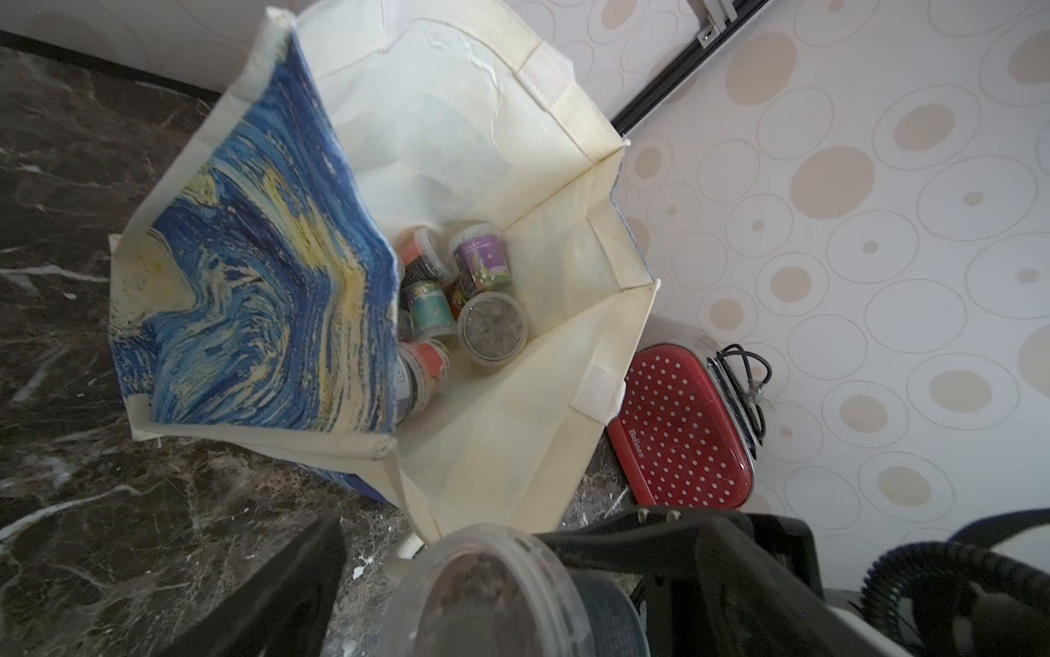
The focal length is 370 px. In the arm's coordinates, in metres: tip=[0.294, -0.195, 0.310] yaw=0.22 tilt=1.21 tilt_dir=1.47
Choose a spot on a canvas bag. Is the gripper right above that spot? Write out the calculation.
Canvas bag: pixel (468, 131)
Where the gripper would land: (484, 542)
Offset right in the image ≈ 0.010 m (measured parallel to the ground, though from here the point appears left of the landing spot)
Offset up in the image ≈ 0.325 m
Image right, in the arm's axes = (cos(yaw), sin(yaw)) = (cos(0.22), sin(0.22)) = (0.976, 0.218)
Image up, in the arm's axes = (-sin(yaw), cos(yaw)) = (-0.218, 0.976)
Move = offset right × image right + offset up × image up = 0.010 × (0.976, 0.218) + 0.325 × (-0.218, 0.976) = (-0.061, 0.319) m
New position = tip + move = (0.294, -0.195) + (-0.061, 0.319) = (0.233, 0.124) m
Length of the move = √((-0.061)² + 0.319²) = 0.325 m
Lined up (within 0.02 m)? 0.325 ≥ 0.02, so no
